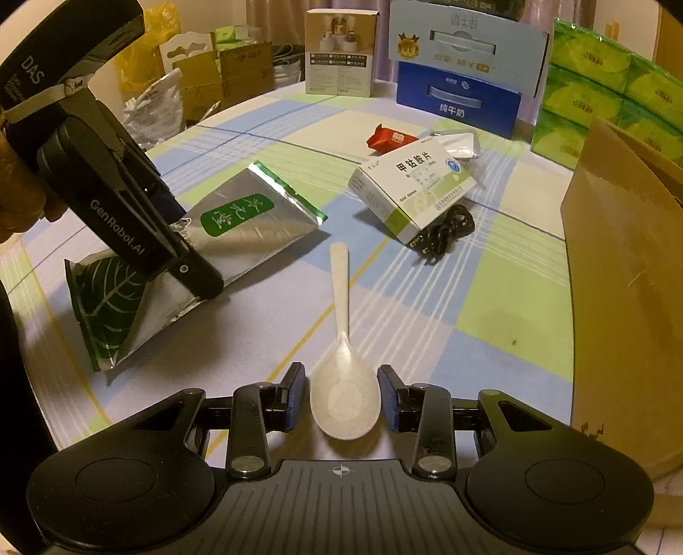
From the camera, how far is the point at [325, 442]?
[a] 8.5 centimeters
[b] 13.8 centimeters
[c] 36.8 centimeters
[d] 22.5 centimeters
b
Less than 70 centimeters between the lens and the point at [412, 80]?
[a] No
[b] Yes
b
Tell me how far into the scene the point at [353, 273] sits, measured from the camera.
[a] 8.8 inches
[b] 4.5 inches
a
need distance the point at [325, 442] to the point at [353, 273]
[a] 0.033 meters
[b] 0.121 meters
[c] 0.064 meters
b
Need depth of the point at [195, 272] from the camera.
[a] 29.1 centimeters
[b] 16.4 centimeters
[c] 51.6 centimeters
b
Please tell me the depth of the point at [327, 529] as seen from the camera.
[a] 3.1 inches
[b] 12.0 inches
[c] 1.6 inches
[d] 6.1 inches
c
